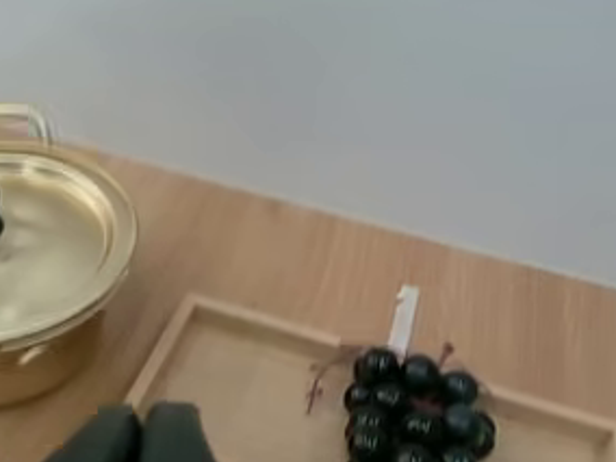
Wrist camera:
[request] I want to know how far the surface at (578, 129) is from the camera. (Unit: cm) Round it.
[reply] Roughly 55 cm from the viewpoint.
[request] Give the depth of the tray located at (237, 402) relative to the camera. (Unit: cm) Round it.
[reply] Looks like 47 cm.
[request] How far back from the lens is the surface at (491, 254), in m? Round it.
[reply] It's about 0.62 m away.
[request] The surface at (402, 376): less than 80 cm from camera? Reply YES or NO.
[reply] YES
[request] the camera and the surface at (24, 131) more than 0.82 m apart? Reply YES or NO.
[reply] NO
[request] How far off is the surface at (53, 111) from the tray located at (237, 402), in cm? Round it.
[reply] It's about 30 cm.
